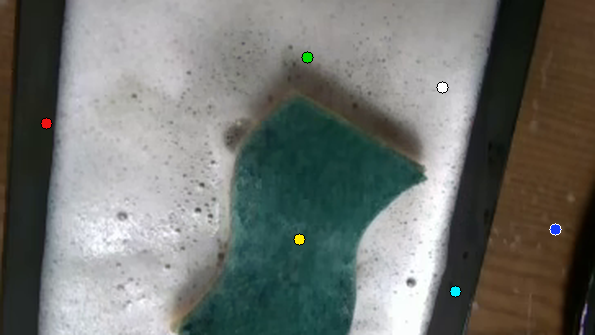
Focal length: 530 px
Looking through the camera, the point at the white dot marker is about 23.2 cm away.
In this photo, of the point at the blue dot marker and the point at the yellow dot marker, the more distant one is the point at the blue dot marker.
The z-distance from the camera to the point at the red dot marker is 22.1 cm.
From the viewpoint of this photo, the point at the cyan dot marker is 24.2 cm away.
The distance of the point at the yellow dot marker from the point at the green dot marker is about 7.6 cm.
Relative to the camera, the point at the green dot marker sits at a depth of 22.7 cm.
